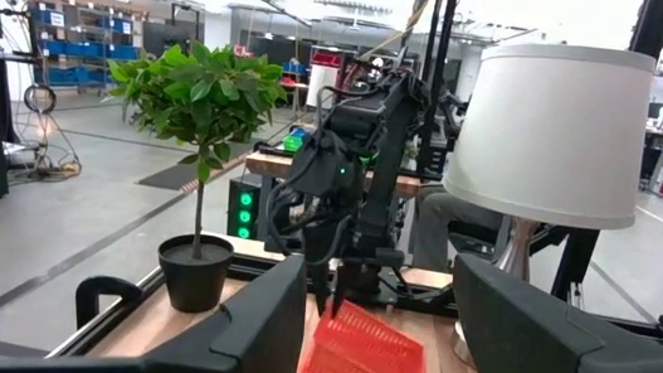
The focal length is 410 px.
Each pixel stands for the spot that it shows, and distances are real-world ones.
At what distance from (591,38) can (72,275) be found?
5.084m

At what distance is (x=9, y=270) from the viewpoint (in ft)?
7.445

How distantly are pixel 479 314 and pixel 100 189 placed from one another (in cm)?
407.3

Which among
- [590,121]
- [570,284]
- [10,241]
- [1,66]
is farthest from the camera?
[1,66]

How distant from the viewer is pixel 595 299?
2664 mm

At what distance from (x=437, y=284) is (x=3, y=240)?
2860 millimetres

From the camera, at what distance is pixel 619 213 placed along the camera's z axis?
1.556ft

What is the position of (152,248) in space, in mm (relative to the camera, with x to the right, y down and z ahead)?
(-1172, 412, 2705)

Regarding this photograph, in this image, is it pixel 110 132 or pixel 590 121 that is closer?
pixel 590 121

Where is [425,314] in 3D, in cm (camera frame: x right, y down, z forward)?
(18.1, 24.4, 76.1)

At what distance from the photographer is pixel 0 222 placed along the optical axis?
2.824 metres

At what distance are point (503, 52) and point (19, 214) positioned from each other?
3478 mm

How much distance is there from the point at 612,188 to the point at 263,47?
548.9 centimetres

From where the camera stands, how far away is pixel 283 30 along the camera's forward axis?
17.909 ft

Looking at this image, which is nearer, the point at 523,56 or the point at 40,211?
the point at 523,56

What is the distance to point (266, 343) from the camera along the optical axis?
0.215 feet

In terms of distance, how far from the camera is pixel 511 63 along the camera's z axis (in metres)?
0.507

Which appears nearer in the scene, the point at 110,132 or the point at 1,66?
the point at 1,66

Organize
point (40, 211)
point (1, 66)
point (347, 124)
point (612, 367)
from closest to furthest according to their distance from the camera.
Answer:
point (612, 367), point (347, 124), point (40, 211), point (1, 66)

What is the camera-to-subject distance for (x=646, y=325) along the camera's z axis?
75.8 centimetres

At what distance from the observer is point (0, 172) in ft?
10.414

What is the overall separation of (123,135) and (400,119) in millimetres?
5649

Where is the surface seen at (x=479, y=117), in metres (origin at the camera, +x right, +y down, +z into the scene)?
(0.200, -0.092, 0.542)
